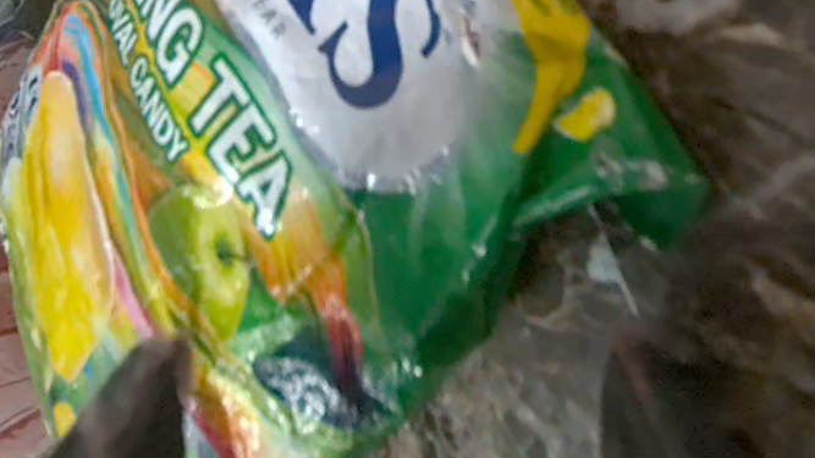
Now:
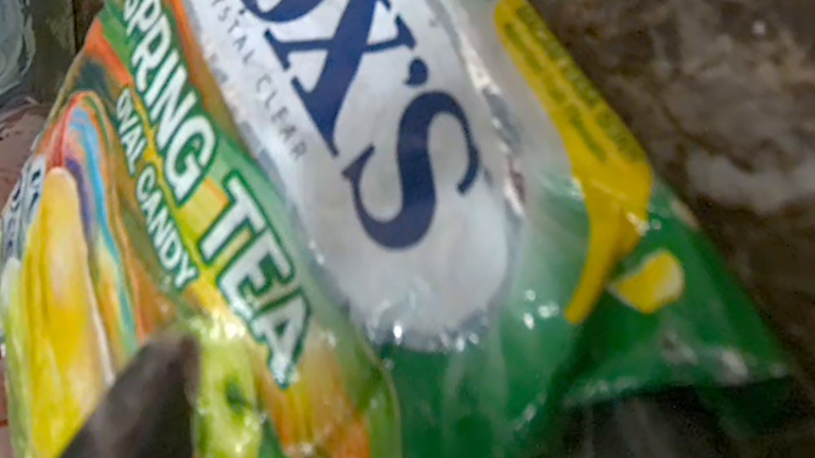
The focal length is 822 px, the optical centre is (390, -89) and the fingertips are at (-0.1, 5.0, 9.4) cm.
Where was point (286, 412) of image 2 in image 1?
[271, 259]
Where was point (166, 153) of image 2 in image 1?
[157, 43]
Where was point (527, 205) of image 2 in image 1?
[481, 59]
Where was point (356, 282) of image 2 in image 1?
[331, 140]
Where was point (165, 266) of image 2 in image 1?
[159, 143]
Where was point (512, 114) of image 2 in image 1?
out of view
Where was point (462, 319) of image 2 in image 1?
[425, 163]
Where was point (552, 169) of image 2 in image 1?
[504, 26]
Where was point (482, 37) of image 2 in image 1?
out of view
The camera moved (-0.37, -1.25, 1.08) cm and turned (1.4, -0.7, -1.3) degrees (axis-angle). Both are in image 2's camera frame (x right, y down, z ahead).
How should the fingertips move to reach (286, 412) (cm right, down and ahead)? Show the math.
In image 1: (271, 259)
Lens distortion: small
Corrected for the turn = (271, 259) rotated by (-1.4, 0.7, 1.3) degrees = (272, 280)
Shift in y = 280 - 412 = -132 px
Pixels from centre = 280 - (-89) = 369 px
Depth = (focal length · move down - pixels from centre · move ahead) / shift = (822 · (-1.25) - 369 · 1.08) / (-132) = (-1027.5 - 398.52) / (-132) = -1426.02 / (-132) = 10.8 cm
Right of the camera ≈ -1.4 cm
Down from the camera ≈ 6.2 cm
From the fingertips = (right, down, depth) - fingertips = (-1.4, 6.2, 10.8) - (-0.1, 5.0, 9.4) = (-1.3, 1.2, 1.4) cm
Would closing now pinch that exact spot? maybe
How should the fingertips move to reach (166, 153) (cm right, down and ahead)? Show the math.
In image 1: (157, 43)
Lens distortion: small
Corrected for the turn = (157, 43) rotated by (-1.4, 0.7, 1.3) degrees = (164, 58)
Shift in y = 58 - 153 = -95 px
Pixels from centre = 58 - (-89) = 147 px
Depth = (focal length · move down - pixels from centre · move ahead) / shift = (822 · (-1.25) - 147 · 1.08) / (-95) = (-1027.5 - 158.76) / (-95) = -1186.26 / (-95) = 12.5 cm
Right of the camera ≈ -3.4 cm
Down from the camera ≈ 3.4 cm
From the fingertips = (right, down, depth) - fingertips = (-3.4, 3.4, 12.5) - (-0.1, 5.0, 9.4) = (-3.3, -1.6, 3.1) cm
Would closing now pinch that exact spot? no
